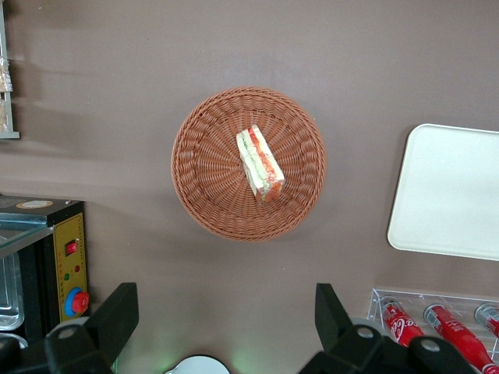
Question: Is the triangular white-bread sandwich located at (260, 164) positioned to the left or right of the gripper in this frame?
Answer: right

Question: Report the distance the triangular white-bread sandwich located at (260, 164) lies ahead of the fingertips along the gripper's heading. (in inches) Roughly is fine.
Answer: approximately 14 inches

